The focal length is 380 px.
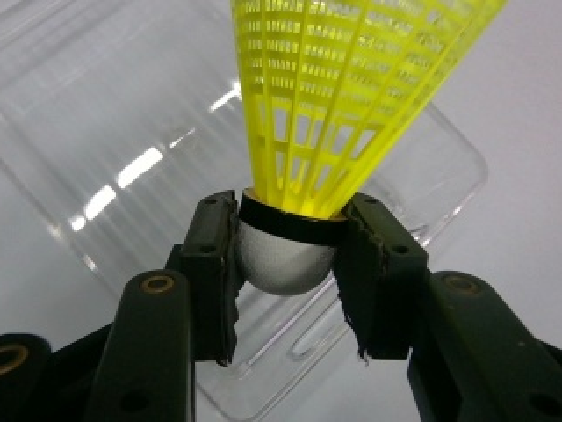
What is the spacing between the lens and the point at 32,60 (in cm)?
22.6

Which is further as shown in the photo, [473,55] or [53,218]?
[473,55]

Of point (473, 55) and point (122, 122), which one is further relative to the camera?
point (473, 55)

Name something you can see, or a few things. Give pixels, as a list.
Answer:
- yellow shuttlecock (357, 94)
- clear plastic tray (55, 113)

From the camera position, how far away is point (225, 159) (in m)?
0.237

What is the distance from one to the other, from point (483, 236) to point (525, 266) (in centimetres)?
3.3

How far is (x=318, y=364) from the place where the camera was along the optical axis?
225 mm

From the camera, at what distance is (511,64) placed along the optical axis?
28.7 cm

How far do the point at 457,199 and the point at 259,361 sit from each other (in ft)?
0.538

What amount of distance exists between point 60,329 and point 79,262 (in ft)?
0.125

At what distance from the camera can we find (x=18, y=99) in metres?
0.221

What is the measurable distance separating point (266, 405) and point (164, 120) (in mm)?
180

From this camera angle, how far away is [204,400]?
20.8 cm

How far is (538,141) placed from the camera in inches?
10.96

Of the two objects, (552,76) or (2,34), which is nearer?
(2,34)

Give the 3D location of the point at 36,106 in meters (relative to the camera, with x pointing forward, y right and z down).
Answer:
(0.222, -0.150, -0.064)

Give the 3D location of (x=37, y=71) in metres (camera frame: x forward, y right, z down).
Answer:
(0.226, -0.152, -0.087)

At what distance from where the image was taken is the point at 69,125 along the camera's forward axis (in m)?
0.223
